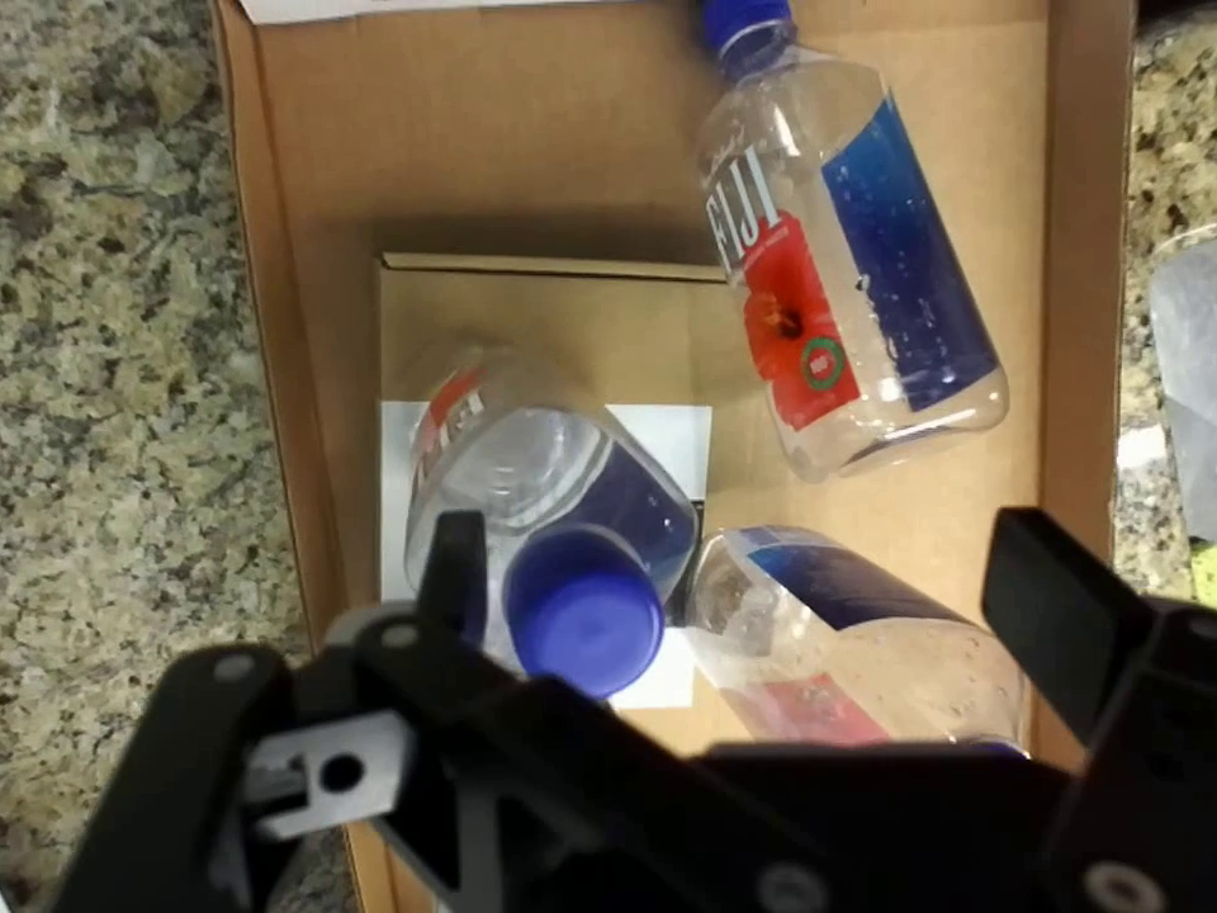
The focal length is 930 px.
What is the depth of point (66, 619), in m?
0.369
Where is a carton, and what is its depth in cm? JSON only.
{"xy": [465, 135], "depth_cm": 35.0}
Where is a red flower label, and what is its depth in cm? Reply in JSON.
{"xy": [792, 331], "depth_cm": 29.4}
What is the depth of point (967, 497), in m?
0.415
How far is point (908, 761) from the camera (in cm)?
9.5
